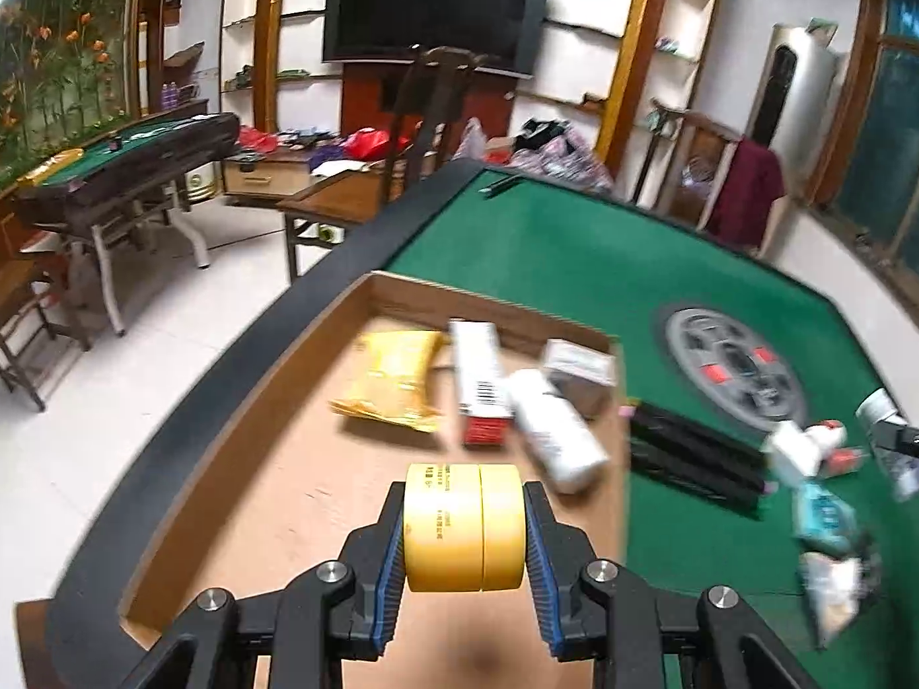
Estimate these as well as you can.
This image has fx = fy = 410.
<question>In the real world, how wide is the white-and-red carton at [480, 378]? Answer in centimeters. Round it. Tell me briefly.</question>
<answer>The white-and-red carton at [480, 378] measures 3 centimeters across.</answer>
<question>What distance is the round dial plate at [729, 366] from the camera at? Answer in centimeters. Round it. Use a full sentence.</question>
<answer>The z-distance from the camera to the round dial plate at [729, 366] is 37 centimeters.</answer>
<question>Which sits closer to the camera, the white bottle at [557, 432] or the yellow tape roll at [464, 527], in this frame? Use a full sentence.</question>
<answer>The white bottle at [557, 432] and the yellow tape roll at [464, 527] differ in depth, and the closer of them is the yellow tape roll.</answer>
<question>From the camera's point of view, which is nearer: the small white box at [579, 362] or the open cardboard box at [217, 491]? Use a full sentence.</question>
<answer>Measured from the camera, the closer of the small white box at [579, 362] and the open cardboard box at [217, 491] is the open cardboard box.</answer>
